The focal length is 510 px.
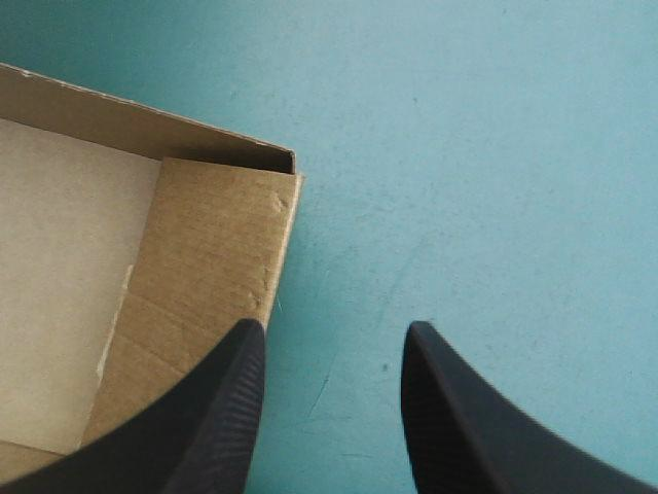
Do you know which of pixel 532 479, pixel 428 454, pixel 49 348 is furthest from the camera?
pixel 49 348

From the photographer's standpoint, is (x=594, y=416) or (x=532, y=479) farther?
(x=594, y=416)

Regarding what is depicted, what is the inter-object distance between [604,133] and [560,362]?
0.152m

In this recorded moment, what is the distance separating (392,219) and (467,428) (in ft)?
0.813

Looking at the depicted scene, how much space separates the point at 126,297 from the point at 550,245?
26.0cm

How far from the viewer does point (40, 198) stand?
0.294m

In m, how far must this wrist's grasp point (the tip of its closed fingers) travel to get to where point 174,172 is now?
0.190

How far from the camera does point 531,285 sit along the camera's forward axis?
32.6 centimetres

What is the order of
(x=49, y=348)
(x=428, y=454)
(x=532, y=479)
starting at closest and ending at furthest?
(x=532, y=479) < (x=428, y=454) < (x=49, y=348)

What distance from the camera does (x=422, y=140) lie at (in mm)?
327

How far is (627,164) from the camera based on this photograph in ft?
1.110

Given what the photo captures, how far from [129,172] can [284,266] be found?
4.23 inches

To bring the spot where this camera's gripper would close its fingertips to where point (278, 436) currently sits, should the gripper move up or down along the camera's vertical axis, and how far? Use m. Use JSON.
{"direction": "down", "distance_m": 0.095}

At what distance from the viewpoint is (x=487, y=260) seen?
32.4 cm

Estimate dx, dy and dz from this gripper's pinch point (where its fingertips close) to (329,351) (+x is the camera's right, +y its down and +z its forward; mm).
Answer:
(0, 46, 188)

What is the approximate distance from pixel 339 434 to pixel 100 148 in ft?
0.727

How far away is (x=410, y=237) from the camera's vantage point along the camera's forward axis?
32.1 centimetres

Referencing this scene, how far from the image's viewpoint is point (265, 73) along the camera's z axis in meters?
0.319

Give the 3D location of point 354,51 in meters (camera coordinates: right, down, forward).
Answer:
(0.017, -0.109, 0.326)

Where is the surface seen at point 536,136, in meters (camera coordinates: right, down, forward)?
(0.136, -0.057, 0.334)

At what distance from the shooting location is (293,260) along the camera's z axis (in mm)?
313

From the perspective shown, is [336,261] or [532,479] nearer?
[532,479]

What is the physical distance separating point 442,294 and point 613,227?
122 millimetres

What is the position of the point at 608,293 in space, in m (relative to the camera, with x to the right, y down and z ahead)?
(0.180, 0.046, 0.329)

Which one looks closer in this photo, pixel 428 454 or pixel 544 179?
pixel 428 454

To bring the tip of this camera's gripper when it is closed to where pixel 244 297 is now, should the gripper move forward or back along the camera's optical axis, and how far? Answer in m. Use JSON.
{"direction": "forward", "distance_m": 0.081}

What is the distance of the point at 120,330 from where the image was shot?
0.276 meters
